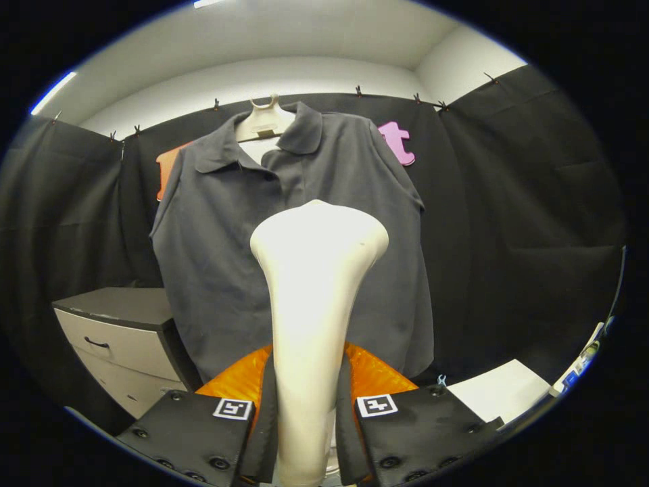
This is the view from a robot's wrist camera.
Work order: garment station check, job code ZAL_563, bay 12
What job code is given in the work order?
ZAL_563
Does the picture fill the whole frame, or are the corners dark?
The corners are dark
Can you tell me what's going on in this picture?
A gripper holds a smooth cream-white object with a flared top in front of a dark grey collared garment on a hanger, with black curtains and a drawer cabinet behind.
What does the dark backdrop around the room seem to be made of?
It seems to be made of black fabric.
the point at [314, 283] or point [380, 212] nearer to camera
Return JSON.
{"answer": "point at [314, 283]"}
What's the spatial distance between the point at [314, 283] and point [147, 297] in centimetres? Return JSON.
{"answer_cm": 60.2}
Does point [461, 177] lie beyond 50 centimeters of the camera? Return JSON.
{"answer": true}
